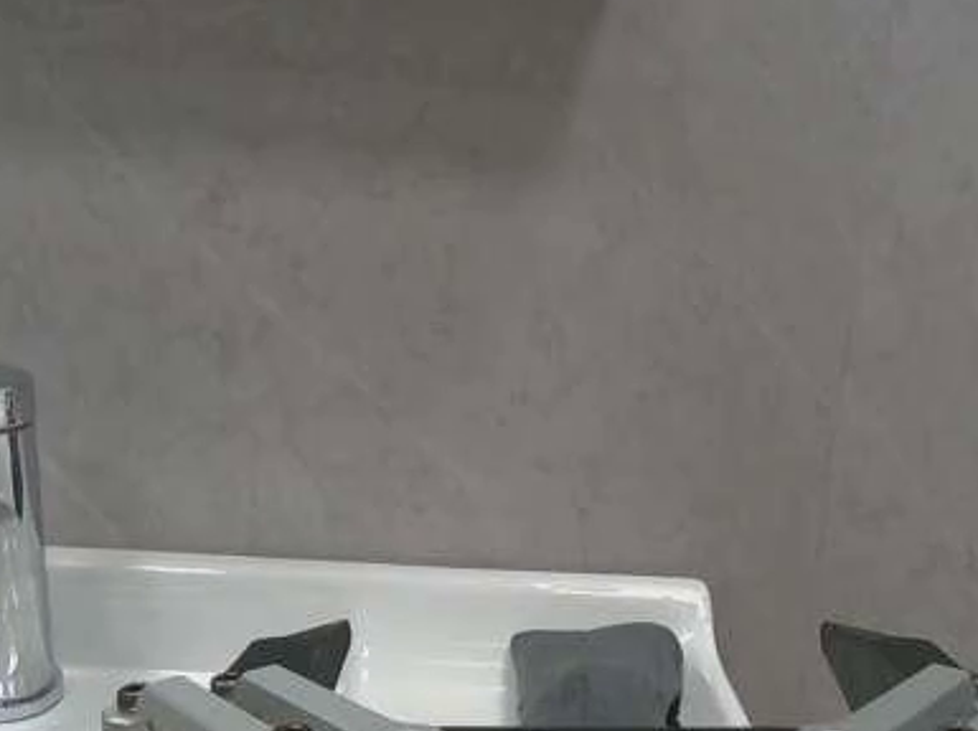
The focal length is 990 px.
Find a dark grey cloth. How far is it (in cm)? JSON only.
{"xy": [616, 673], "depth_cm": 53.1}
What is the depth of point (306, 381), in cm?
59.4
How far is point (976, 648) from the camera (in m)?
0.669
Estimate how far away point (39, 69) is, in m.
0.544
